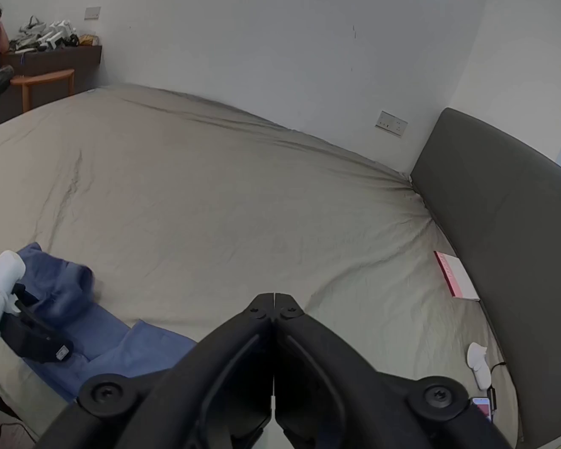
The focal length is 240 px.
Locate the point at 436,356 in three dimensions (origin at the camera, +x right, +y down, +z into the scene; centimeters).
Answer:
(35.9, 32.0, 43.6)

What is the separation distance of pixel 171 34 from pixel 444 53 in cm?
159.2

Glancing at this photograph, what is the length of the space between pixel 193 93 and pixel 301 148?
76.5cm

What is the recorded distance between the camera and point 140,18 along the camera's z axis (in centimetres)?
94.0

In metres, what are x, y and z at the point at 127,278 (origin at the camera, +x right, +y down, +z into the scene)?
(-0.274, 0.105, 0.375)

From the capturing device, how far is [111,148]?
25.08 inches

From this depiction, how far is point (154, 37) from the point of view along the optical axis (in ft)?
3.364

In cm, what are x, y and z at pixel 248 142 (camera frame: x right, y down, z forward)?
(-13.5, -34.7, 97.4)

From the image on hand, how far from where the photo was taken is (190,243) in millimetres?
486

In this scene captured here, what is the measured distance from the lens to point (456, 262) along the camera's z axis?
75.5cm

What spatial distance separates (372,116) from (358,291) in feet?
3.503

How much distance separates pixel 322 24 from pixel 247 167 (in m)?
0.899

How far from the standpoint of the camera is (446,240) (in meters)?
0.873

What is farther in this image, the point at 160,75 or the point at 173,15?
the point at 160,75

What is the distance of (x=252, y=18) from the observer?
950mm

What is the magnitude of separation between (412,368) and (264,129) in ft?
3.810

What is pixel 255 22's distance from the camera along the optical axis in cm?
96.2

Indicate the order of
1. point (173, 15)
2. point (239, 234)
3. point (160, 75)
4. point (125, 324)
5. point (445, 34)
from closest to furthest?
point (125, 324)
point (239, 234)
point (445, 34)
point (173, 15)
point (160, 75)

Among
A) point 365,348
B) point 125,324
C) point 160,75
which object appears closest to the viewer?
point 125,324

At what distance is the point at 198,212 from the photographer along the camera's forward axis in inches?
22.23

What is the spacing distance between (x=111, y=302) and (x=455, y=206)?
1189 mm

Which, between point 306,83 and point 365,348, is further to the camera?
point 306,83

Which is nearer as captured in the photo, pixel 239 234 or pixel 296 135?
pixel 239 234
